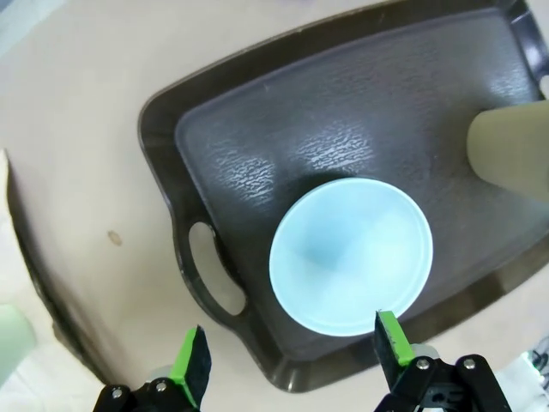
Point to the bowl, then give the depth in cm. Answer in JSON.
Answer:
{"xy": [352, 256], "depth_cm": 21.5}

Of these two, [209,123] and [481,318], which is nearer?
[209,123]

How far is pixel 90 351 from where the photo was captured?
26.8 centimetres

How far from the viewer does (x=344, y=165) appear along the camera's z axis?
24.9cm

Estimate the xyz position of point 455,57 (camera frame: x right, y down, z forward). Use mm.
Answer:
(179, -150, 236)

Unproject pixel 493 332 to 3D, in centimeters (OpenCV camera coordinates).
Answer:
(30.2, 16.1, 32.0)

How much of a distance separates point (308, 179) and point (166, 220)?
0.121 m

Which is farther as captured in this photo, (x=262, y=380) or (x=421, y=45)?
(x=262, y=380)

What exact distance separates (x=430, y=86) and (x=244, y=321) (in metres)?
0.269

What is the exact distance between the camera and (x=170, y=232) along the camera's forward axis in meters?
0.251

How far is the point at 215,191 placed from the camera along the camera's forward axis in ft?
0.810

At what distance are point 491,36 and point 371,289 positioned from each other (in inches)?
11.34

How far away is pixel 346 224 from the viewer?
208 millimetres

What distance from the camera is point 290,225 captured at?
202 mm

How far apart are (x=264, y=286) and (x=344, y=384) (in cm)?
16.1

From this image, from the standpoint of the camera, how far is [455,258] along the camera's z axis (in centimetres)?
27.9

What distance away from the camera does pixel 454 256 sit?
279mm
